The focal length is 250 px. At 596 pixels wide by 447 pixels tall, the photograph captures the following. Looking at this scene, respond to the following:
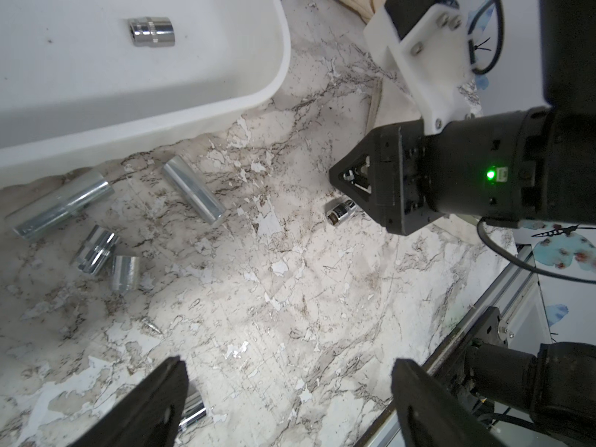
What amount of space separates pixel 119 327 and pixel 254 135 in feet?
0.546

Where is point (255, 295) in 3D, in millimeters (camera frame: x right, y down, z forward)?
(-35, 55, 203)

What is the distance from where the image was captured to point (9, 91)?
13.3 centimetres

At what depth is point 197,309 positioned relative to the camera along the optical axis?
0.178 meters

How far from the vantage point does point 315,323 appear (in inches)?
9.12

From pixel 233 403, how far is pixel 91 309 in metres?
0.117

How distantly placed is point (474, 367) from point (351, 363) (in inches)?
7.10

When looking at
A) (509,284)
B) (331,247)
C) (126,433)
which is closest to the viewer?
(126,433)

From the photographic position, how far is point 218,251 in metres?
0.190

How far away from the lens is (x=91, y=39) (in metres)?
0.156

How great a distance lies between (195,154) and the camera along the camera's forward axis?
0.619 ft

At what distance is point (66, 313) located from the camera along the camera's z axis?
139mm

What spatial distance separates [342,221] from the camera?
0.252 metres

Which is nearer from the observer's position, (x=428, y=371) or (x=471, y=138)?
(x=471, y=138)

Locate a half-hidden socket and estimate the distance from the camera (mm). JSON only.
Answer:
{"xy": [194, 414], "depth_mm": 156}

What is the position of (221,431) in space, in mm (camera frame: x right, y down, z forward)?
(-56, 143, 178)

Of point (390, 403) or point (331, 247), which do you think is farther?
point (390, 403)

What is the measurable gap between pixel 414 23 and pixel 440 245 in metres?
0.281
